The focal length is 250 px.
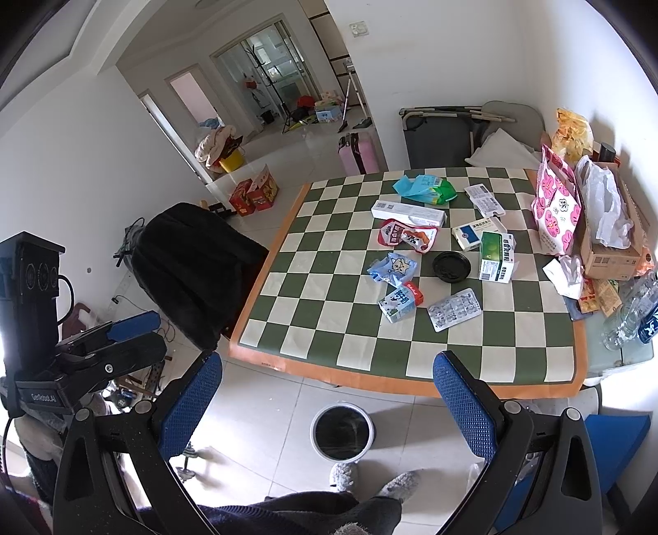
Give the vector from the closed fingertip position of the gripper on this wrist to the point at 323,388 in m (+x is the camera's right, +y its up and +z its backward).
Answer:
(-0.014, -0.516, -1.081)

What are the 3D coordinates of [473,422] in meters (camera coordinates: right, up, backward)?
(0.054, -0.052, -0.071)

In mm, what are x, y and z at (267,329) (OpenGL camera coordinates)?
(-152, -128, -643)

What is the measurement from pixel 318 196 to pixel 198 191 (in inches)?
89.99

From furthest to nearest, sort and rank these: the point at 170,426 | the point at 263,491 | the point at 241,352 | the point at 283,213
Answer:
the point at 283,213 → the point at 263,491 → the point at 241,352 → the point at 170,426

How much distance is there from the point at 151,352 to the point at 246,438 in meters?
1.407

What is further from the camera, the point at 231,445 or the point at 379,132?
the point at 379,132

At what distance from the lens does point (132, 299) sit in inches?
72.37

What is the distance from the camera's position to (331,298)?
0.621 m

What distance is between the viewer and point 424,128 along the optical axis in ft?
3.663

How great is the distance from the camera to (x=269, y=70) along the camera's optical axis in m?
3.252

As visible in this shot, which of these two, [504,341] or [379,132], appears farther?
[379,132]

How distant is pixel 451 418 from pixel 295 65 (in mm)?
4859

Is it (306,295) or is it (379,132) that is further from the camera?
(379,132)

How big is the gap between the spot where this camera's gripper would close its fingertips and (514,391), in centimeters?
46.1

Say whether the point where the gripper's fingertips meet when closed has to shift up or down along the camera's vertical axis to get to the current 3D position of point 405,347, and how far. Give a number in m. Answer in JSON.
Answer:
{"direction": "down", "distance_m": 0.099}

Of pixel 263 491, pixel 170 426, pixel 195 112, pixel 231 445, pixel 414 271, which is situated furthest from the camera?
pixel 195 112

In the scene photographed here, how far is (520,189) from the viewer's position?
0.560m

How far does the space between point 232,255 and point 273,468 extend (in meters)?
1.129

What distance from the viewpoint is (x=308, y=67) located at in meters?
3.054

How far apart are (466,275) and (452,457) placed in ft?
2.807

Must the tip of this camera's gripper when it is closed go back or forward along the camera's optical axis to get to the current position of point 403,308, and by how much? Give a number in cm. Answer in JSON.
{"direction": "forward", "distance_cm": 36.7}

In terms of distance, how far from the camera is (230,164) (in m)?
3.463

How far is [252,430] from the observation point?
1.195 metres

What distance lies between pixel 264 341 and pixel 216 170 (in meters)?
3.866

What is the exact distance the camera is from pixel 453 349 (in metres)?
0.438

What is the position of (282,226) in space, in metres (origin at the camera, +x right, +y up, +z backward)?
(-0.155, 0.187, -0.875)
